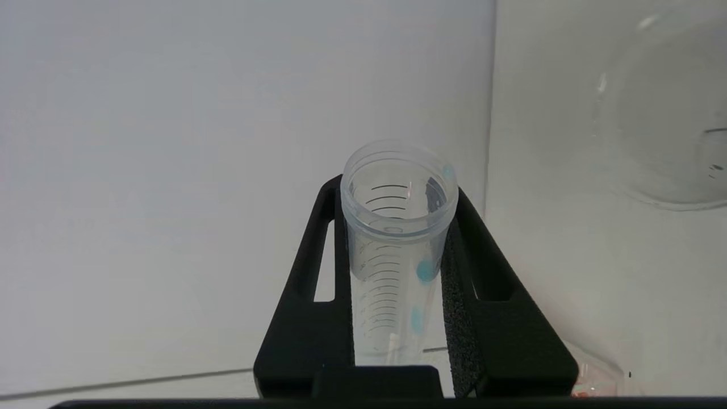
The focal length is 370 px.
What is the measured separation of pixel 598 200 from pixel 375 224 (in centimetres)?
26.6

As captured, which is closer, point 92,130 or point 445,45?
point 92,130

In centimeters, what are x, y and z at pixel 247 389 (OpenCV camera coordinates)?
(-10.8, 18.1, 35.0)

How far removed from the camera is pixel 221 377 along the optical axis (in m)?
0.341

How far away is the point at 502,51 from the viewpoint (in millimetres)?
403

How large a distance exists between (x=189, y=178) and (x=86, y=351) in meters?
0.169

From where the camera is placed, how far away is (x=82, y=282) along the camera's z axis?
0.989 feet

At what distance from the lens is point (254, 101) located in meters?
0.337

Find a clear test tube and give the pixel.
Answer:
(397, 239)

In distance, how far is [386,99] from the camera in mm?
378

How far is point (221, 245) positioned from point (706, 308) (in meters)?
0.355

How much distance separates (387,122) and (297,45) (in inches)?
4.53

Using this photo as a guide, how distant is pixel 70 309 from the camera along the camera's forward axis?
0.984 feet

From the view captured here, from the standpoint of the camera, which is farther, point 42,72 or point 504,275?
point 42,72

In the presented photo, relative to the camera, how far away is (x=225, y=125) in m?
0.331

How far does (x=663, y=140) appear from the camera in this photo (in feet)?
0.799

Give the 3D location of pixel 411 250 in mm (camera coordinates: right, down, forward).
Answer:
(14, 14, 102)

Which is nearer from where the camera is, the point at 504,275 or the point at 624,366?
the point at 504,275
